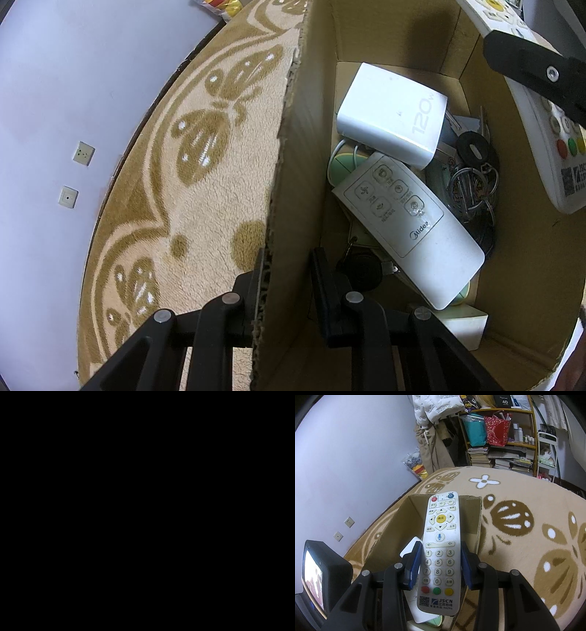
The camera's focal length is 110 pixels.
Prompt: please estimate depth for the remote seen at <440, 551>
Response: 105 mm

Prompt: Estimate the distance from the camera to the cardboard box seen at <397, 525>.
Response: 194 mm

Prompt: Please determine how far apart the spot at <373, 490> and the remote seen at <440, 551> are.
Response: 1124 mm

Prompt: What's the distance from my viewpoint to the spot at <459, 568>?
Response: 90 mm

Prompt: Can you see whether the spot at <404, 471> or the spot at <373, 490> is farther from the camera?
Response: The spot at <404, 471>

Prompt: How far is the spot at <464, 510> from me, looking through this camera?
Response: 194 mm

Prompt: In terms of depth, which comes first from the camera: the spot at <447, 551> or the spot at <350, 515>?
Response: The spot at <447, 551>

